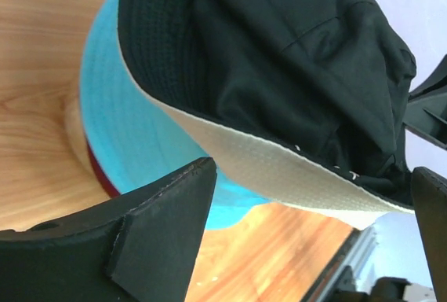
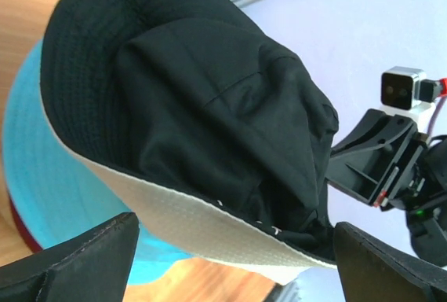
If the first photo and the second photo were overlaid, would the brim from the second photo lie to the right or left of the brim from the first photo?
Left

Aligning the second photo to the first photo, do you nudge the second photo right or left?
Right

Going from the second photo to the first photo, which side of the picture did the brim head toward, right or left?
Right

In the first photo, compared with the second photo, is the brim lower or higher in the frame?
Higher

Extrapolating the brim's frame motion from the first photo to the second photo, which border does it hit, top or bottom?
Bottom

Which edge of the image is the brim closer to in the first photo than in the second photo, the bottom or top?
Top

